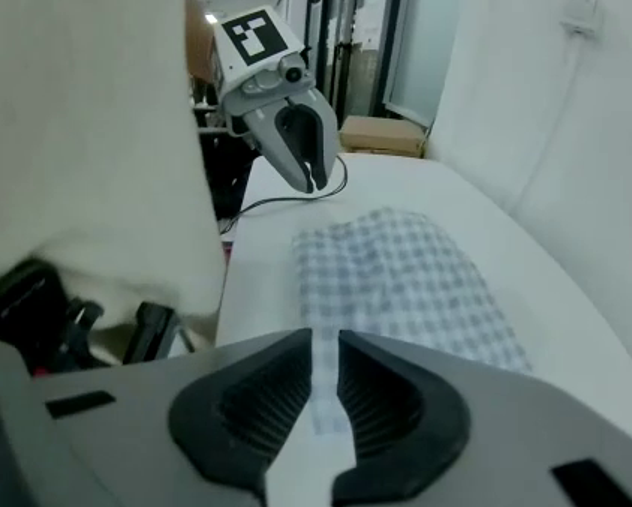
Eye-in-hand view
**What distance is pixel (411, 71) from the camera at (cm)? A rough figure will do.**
The depth is 106 cm.

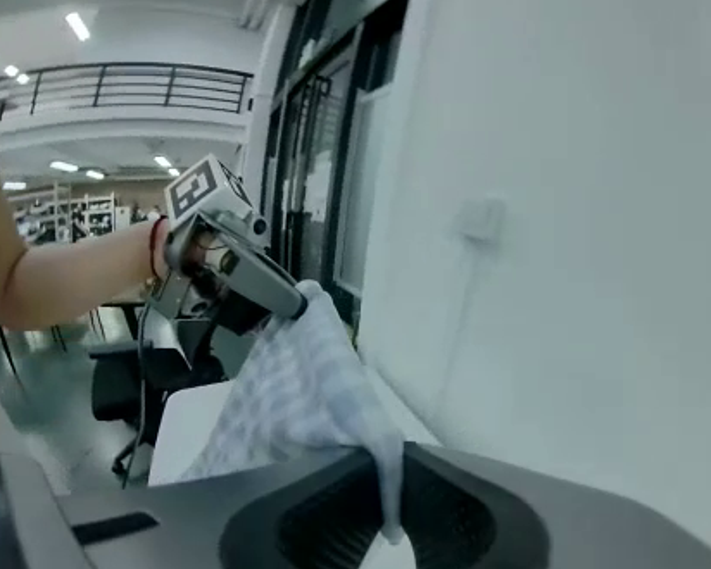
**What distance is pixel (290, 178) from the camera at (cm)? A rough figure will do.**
The depth is 256 cm.

